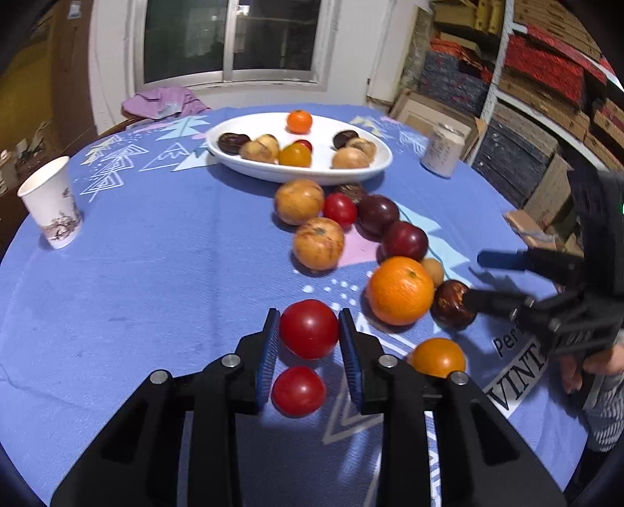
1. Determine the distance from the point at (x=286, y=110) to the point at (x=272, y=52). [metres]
I get 1.029 metres.
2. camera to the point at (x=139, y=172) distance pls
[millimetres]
The camera is 265 millimetres from the point at (x=139, y=172).
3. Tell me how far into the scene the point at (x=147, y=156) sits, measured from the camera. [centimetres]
It's 30.0 centimetres away.
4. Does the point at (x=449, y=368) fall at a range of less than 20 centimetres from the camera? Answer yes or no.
Yes
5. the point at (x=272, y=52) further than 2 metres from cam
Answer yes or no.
No
